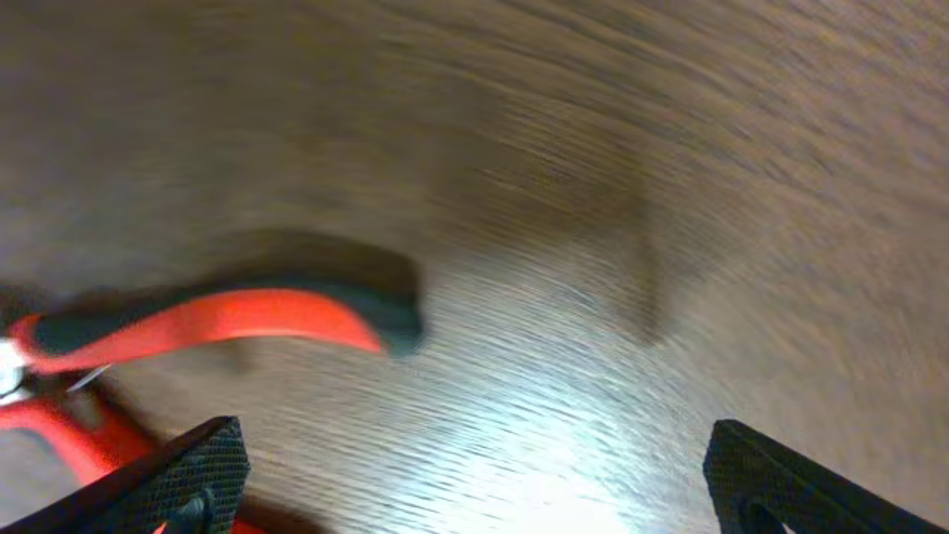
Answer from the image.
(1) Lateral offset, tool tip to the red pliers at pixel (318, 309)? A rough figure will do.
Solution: left 3 centimeters
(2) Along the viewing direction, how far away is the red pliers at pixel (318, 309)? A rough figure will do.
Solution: 11 centimeters
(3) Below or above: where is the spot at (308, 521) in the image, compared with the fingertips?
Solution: below
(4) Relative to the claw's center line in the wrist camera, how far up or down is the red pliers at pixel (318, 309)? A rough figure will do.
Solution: up 2 centimeters
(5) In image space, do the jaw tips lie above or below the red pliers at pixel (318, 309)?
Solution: below
